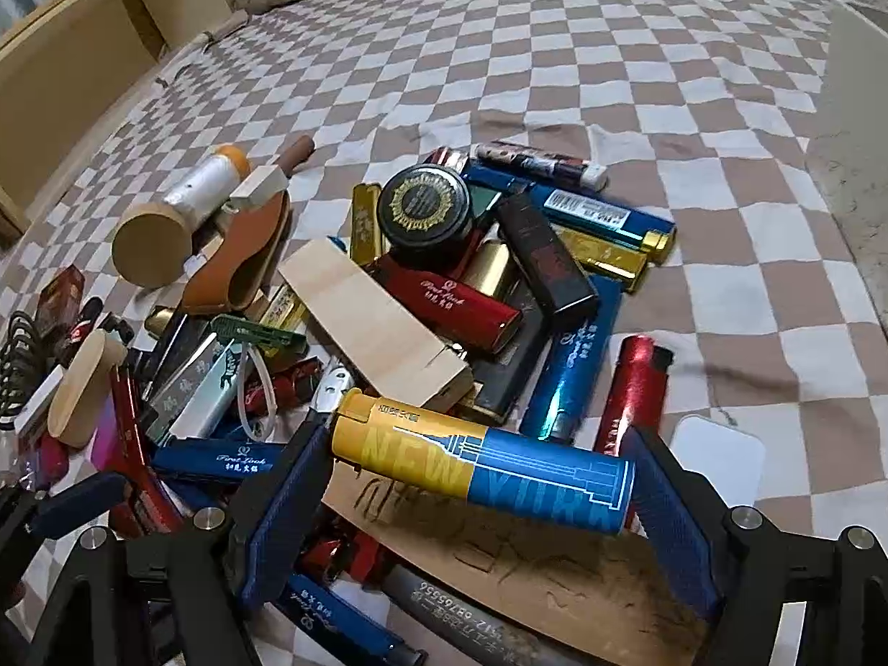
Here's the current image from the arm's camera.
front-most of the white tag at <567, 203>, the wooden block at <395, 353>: wooden block
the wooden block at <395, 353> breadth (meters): 0.032
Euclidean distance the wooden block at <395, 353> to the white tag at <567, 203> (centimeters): 11.7
